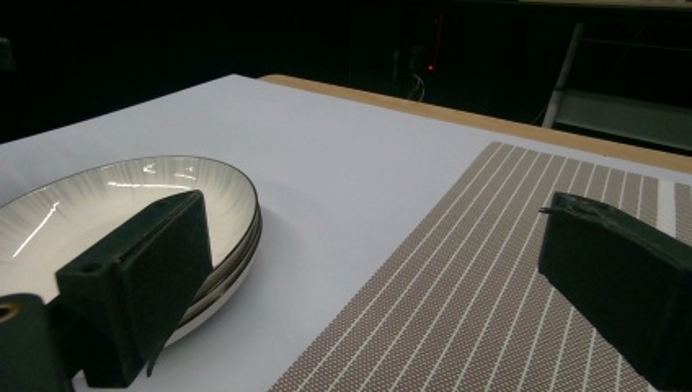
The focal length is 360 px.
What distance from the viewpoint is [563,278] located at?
0.078 meters

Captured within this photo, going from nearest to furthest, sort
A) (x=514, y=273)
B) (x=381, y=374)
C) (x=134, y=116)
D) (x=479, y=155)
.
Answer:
(x=381, y=374) < (x=514, y=273) < (x=479, y=155) < (x=134, y=116)

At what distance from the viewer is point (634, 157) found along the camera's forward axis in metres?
0.382

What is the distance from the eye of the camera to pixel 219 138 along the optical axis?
1.426ft

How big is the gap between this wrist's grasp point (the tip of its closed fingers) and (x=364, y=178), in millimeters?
234

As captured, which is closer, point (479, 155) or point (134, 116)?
point (479, 155)

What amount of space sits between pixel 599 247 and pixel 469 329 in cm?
15.0

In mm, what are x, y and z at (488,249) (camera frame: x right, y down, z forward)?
(103, 38, 255)

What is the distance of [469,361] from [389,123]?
1.062ft

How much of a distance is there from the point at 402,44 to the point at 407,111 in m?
1.300

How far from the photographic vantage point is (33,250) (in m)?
0.243

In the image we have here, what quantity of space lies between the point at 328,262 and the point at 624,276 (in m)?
0.202

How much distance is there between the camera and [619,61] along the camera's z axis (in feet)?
4.258

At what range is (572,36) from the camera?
1.338 m

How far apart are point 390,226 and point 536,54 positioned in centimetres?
157.0

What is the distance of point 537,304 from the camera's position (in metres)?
0.213

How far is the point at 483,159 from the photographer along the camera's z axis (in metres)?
0.365

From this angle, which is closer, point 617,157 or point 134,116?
point 617,157

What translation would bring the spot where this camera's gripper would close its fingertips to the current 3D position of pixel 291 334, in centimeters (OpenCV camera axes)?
(-4.0, 7.4, 9.4)

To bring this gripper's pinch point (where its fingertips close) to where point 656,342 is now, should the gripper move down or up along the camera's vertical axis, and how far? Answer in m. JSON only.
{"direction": "down", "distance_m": 0.018}

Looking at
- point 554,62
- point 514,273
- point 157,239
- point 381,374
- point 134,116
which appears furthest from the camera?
point 554,62

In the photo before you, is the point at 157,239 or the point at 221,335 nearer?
the point at 157,239

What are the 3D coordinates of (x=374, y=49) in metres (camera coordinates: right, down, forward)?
(0.127, -0.636, 1.543)

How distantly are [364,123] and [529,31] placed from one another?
1395 mm

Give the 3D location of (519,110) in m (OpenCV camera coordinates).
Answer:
(0.812, -0.398, 1.644)

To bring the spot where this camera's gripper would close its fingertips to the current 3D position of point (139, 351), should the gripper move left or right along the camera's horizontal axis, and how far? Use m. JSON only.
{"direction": "left", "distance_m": 0.046}

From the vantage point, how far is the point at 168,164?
0.296 m
